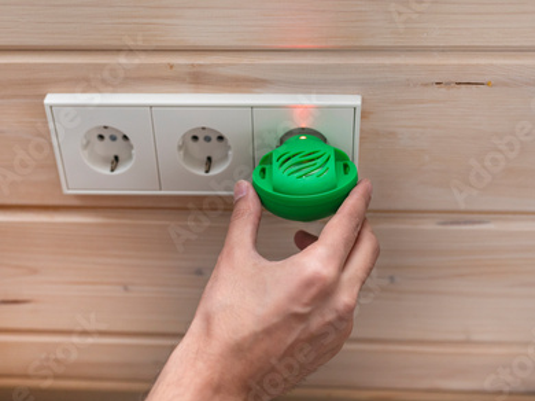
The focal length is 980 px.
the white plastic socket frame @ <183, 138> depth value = 27.6 in
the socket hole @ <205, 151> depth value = 28.0 in
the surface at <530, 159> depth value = 27.8 in
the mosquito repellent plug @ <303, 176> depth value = 24.9 in
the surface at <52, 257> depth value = 30.5 in
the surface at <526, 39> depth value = 26.1 in
